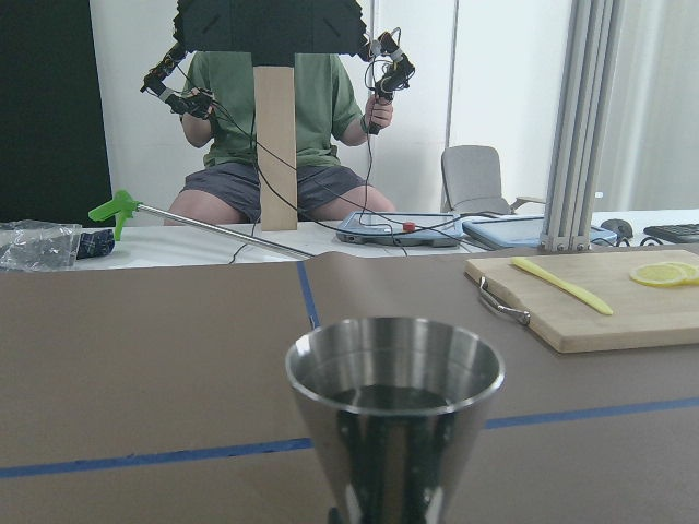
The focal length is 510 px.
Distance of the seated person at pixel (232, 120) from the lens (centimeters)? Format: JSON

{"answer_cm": 161.7}

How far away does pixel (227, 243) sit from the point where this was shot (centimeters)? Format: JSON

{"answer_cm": 117.5}

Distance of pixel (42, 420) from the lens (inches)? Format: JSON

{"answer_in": 14.1}

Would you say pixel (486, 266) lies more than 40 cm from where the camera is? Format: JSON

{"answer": true}

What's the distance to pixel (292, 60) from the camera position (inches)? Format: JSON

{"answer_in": 47.0}

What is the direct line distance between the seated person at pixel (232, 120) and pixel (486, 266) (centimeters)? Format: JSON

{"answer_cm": 121.1}

